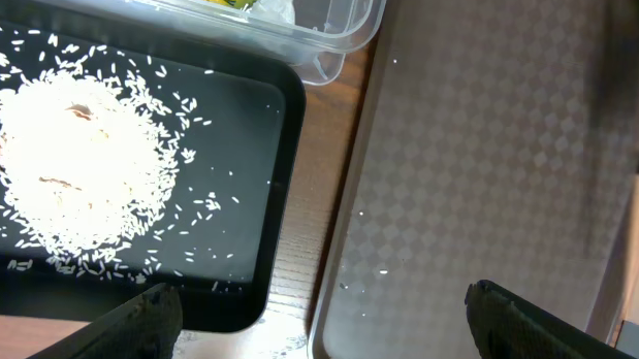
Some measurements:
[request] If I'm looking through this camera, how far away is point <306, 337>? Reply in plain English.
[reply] The depth at point <306, 337> is 28.4 cm.
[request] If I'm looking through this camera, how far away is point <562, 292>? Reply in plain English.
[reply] The depth at point <562, 292> is 32.2 cm.
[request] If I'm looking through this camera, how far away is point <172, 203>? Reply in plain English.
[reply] The depth at point <172, 203> is 24.9 cm.
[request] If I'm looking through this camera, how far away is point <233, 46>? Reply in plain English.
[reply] The depth at point <233, 46> is 23.6 cm.
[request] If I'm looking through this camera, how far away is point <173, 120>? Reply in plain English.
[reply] The depth at point <173, 120> is 24.2 cm.
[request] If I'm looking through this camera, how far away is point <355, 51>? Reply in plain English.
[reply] The depth at point <355, 51> is 25.8 cm.
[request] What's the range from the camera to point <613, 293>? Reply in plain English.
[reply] Along the camera's viewing axis, point <613, 293> is 33.2 cm out.
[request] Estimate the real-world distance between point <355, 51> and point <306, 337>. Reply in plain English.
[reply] Between point <355, 51> and point <306, 337>, the distance is 23.9 cm.
